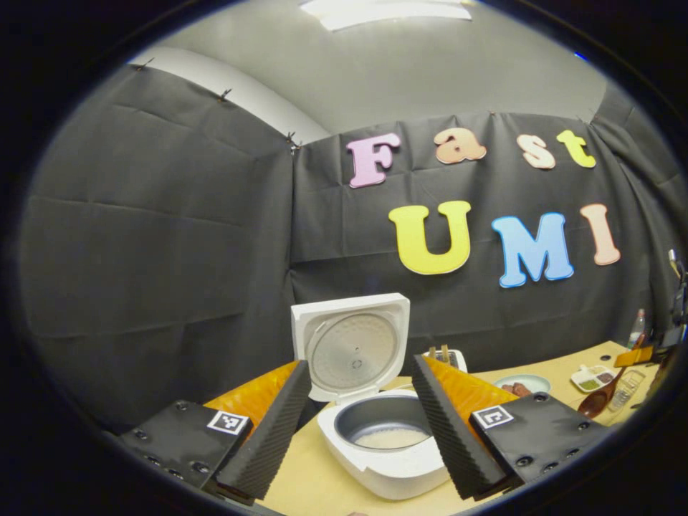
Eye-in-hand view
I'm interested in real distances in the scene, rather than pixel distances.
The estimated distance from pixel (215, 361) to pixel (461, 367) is 87.9 centimetres.
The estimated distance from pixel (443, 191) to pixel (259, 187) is 90.9 centimetres.
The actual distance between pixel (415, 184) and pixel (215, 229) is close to 91.5 centimetres.
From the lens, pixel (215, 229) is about 82.5 centimetres away.
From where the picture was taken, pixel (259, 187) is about 109.4 centimetres away.
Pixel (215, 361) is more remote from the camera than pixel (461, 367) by 19.3 centimetres.
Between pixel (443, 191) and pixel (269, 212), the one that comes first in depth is pixel (443, 191).
